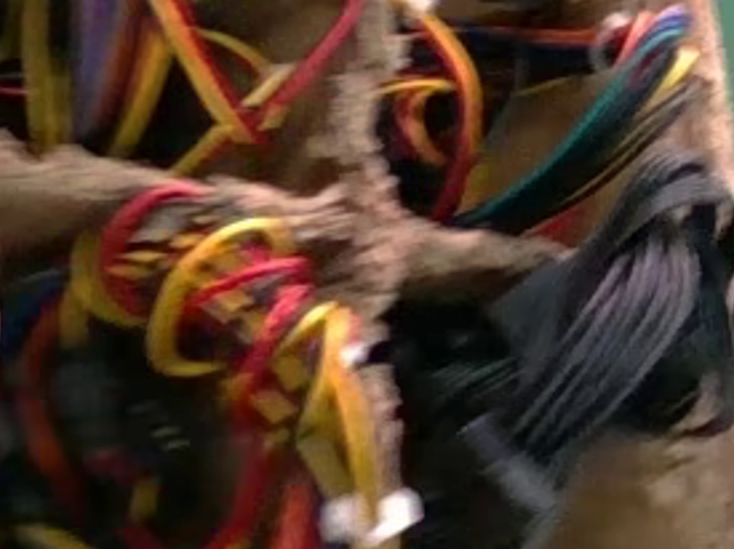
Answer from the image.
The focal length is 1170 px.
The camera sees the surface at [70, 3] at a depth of 20.5 cm.
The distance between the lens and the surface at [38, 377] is 22.0 cm.
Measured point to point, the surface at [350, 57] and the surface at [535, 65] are 7.4 cm apart.
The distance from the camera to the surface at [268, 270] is 21.4 cm.
